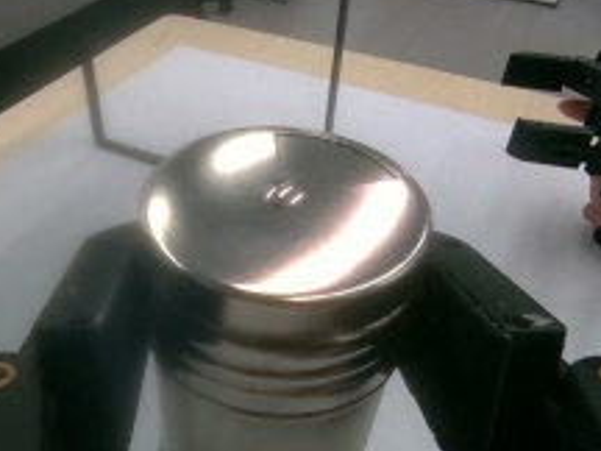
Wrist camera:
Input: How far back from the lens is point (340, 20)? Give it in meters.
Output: 0.363
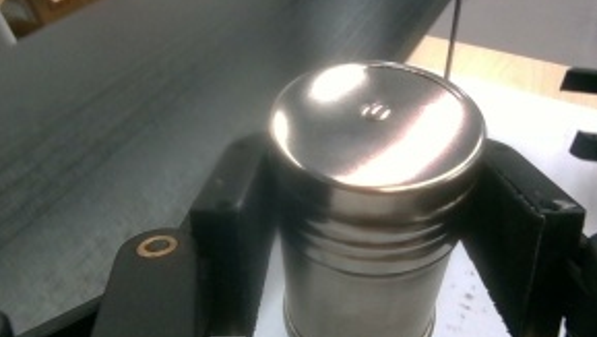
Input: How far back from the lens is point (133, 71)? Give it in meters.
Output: 0.228
